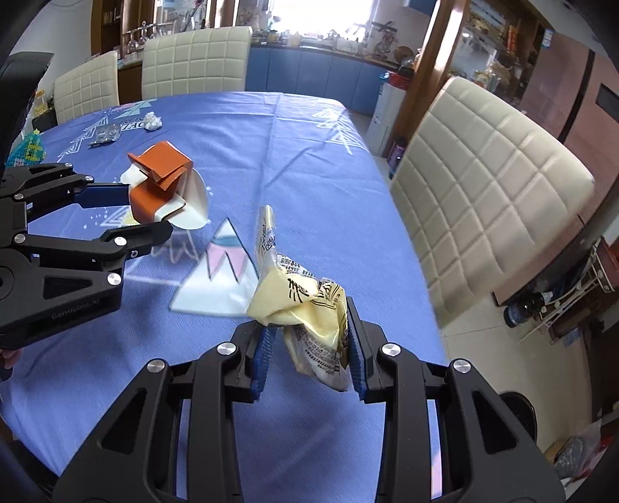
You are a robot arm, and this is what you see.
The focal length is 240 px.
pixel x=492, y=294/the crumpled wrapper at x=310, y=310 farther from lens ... pixel x=492, y=294
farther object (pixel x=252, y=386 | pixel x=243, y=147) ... pixel x=243, y=147
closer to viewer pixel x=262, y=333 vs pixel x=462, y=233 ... pixel x=262, y=333
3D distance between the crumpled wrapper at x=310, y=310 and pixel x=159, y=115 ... 54.0 centimetres
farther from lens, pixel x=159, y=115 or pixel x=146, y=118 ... pixel x=159, y=115
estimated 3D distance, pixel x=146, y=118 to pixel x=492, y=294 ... 184.2 centimetres
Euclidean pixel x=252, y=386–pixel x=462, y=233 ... 39.3 centimetres
